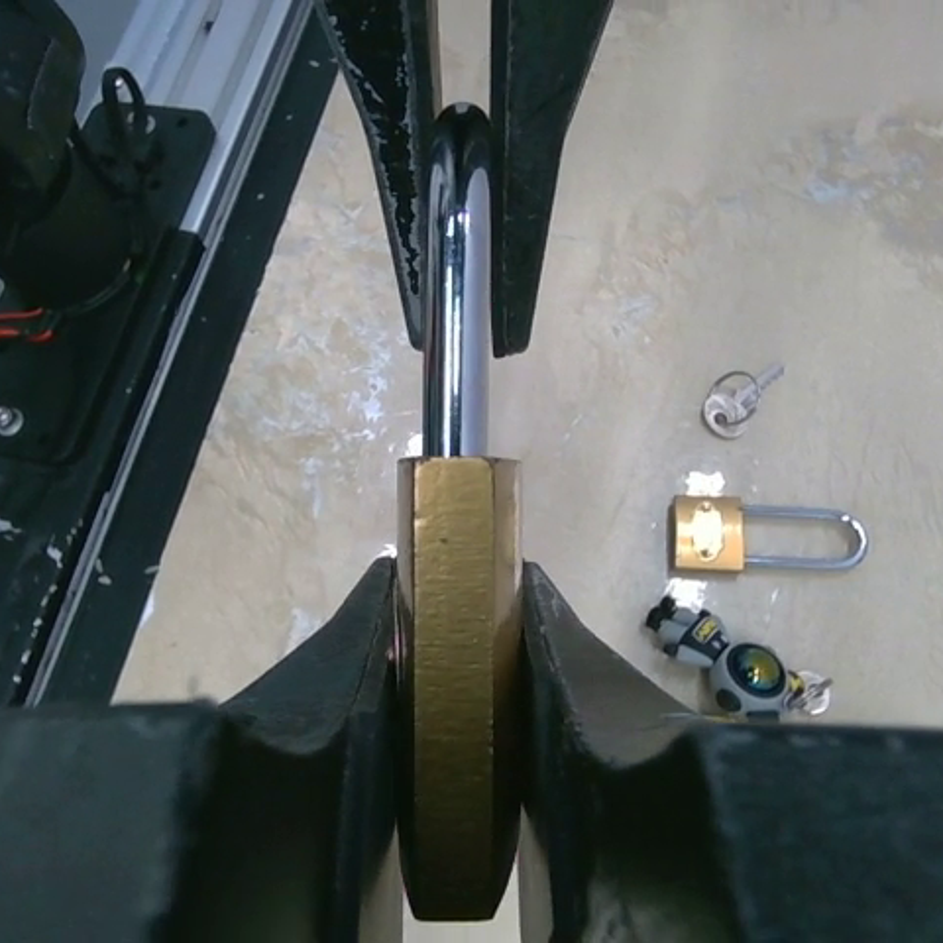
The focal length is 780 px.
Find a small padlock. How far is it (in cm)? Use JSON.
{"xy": [710, 525], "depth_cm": 29.9}
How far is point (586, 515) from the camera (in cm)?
31.7
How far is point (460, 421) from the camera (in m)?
0.092
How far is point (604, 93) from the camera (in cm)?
38.9
